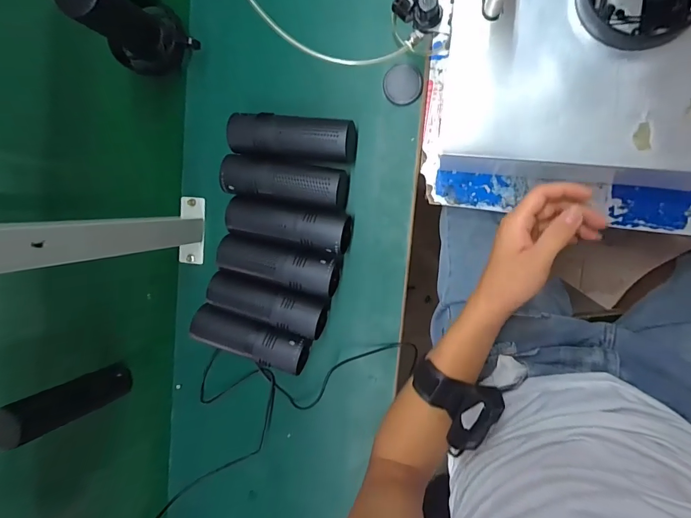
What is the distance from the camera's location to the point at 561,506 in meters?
0.30

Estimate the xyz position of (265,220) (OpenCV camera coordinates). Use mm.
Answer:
(-104, -51, 506)

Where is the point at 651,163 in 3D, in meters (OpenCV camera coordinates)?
(0.266, -0.083, 0.313)

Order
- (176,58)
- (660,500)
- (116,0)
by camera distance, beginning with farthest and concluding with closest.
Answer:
(176,58)
(116,0)
(660,500)

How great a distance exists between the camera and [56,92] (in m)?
0.59

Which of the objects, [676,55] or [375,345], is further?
[375,345]

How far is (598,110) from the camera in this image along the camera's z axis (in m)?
0.32

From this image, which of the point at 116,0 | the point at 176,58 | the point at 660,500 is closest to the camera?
the point at 660,500

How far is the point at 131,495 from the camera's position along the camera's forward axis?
165.2 cm

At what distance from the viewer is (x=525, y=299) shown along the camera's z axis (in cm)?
33.4

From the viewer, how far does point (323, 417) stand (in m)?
0.61

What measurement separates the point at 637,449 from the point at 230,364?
521 millimetres

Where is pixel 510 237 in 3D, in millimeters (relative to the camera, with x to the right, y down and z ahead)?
(151, -21, 342)

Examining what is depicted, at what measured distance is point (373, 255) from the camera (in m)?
0.53

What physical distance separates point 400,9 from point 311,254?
299mm

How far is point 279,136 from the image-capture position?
494mm

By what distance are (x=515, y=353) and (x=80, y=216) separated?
719 millimetres

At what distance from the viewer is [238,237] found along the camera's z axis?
0.52 metres

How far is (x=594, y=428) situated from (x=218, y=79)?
2.000 feet

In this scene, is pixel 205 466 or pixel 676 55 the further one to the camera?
pixel 205 466

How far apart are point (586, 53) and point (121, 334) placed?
1.25 meters

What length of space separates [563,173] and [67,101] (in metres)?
0.74

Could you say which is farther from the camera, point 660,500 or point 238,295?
point 238,295
